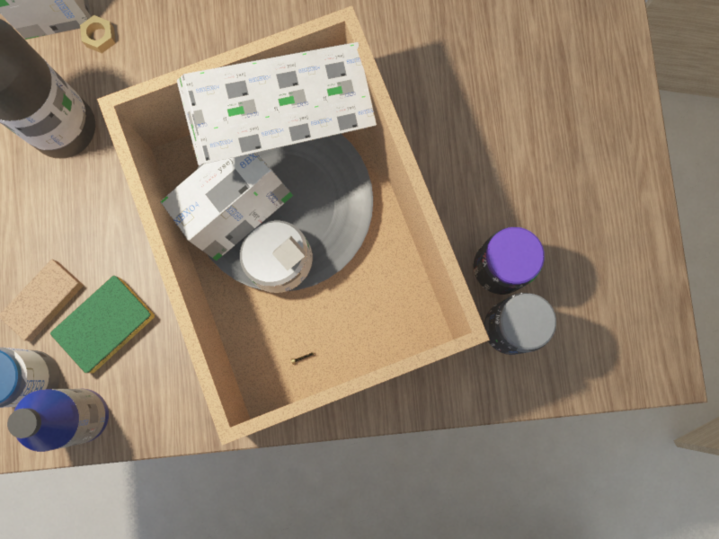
From the lens, the box at (x=40, y=300) is about 1.01m away.
From the lens, the jar at (x=509, y=260) is about 0.94m away.
From the lens, the cube at (x=288, y=252) is about 0.95m away.
